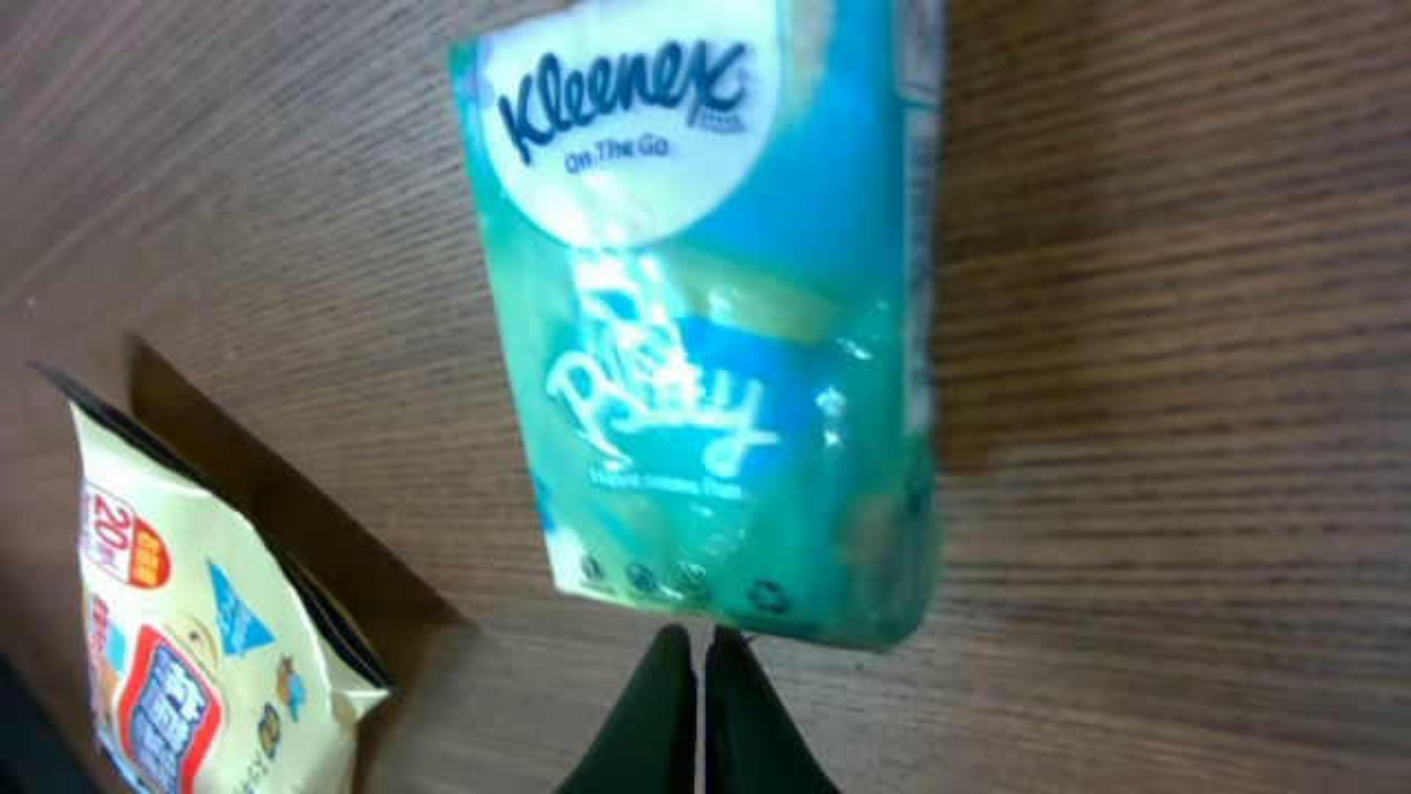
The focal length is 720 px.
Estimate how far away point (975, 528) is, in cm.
10.4
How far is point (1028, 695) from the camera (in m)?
0.111
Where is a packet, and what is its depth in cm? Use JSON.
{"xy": [702, 133], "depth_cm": 5.9}
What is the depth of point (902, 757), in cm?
12.8
